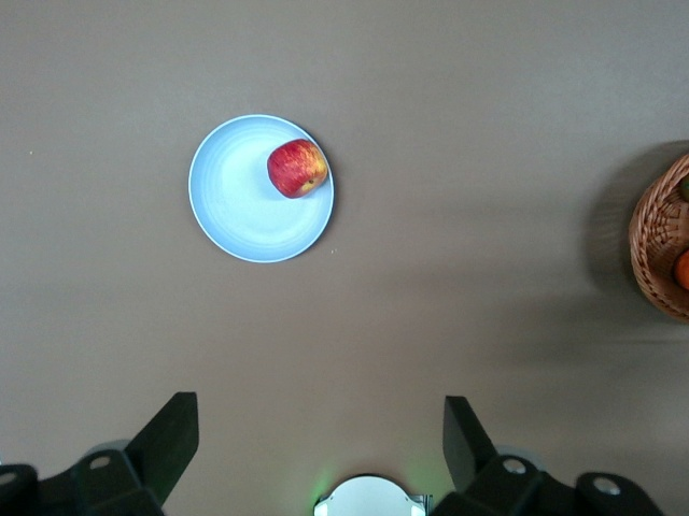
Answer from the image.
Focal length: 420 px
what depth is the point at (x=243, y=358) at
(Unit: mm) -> 649 mm
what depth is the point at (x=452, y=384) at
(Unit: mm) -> 642 mm
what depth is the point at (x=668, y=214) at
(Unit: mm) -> 532 mm
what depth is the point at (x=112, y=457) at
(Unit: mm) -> 106 mm
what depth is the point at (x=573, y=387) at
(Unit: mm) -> 632 mm
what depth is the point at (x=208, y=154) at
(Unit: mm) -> 559 mm
